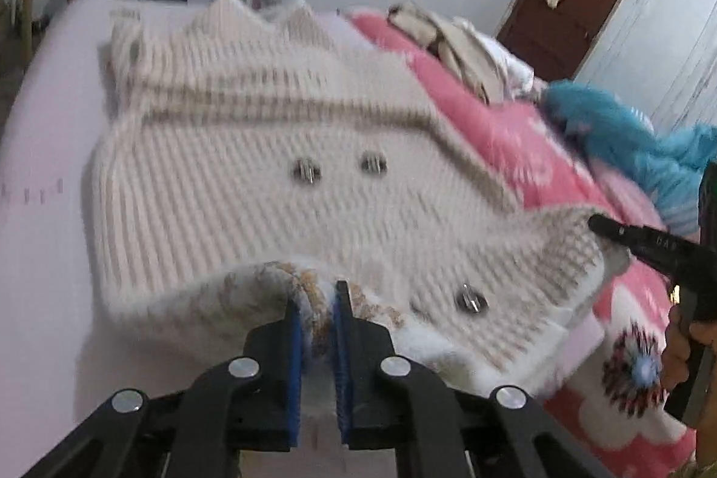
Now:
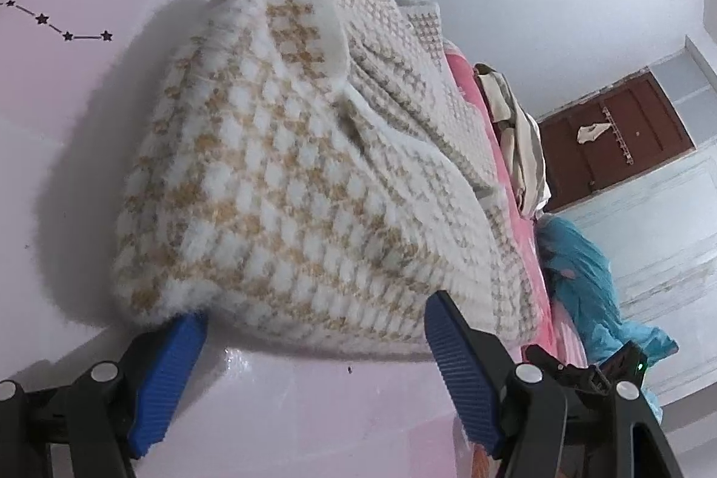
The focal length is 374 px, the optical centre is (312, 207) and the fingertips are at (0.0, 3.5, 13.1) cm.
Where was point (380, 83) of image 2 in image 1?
[259, 101]
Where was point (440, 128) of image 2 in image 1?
[338, 97]
